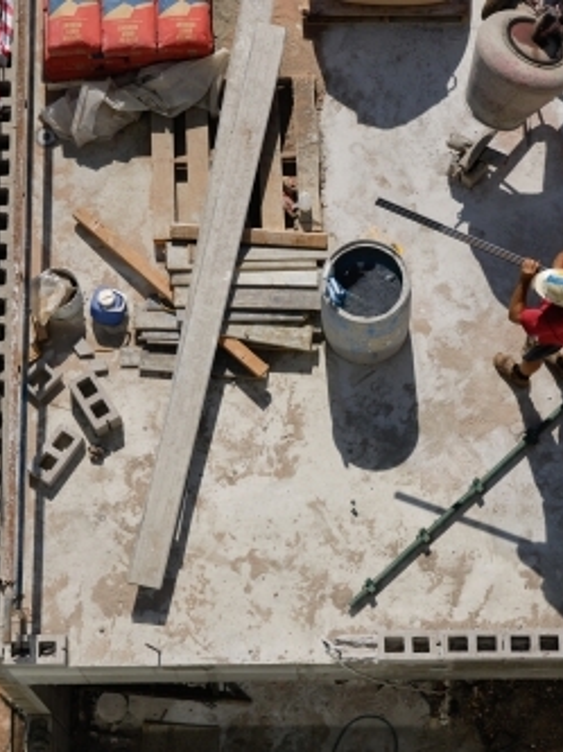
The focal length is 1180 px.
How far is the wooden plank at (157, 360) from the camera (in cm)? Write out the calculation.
Edges: (138, 360), (175, 364)
Actual size ≈ 37.8 cm
Apparent size = √((175 - 138)² + (364 - 360)²) = 37 px
Depth = focal length × actual size / apparent size = 1180 × 37.8 / 37 = 1205.5 cm
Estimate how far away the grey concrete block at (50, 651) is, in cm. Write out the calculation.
Edges: (34, 649), (67, 649)
Actual size ≈ 31.3 cm
Apparent size = 67 - 34 = 33 px
Depth = focal length × actual size / apparent size = 1180 × 31.3 / 33 = 1119.2 cm
